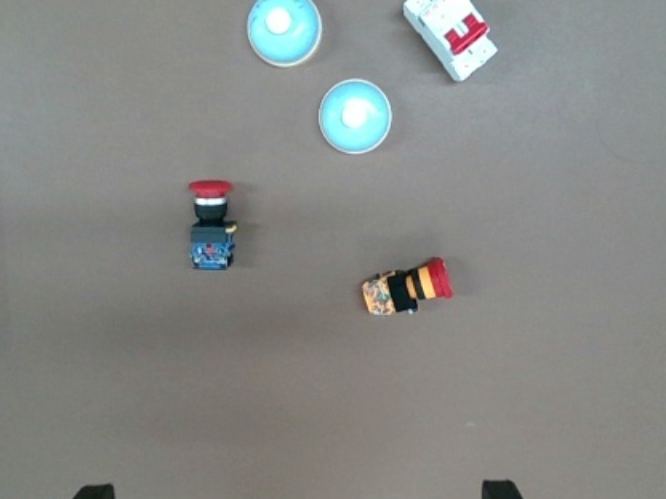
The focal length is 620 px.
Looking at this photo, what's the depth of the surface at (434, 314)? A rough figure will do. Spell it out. Fifty-eight centimetres
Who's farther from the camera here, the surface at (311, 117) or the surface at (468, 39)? The surface at (311, 117)
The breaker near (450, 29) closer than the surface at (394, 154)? Yes
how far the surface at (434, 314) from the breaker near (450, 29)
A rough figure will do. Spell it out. Twenty-five centimetres
